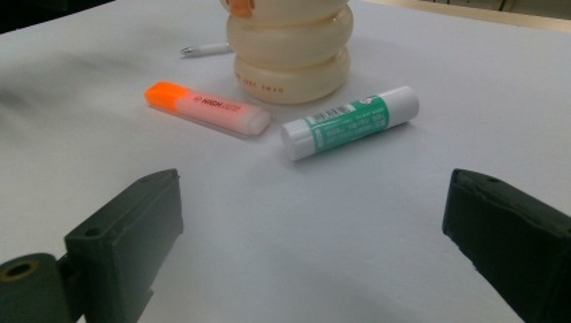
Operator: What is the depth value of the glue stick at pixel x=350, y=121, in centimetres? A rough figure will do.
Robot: around 19 centimetres
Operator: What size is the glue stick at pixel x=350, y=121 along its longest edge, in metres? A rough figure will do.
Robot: around 0.10 metres
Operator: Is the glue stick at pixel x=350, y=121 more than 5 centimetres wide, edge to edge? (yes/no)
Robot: no
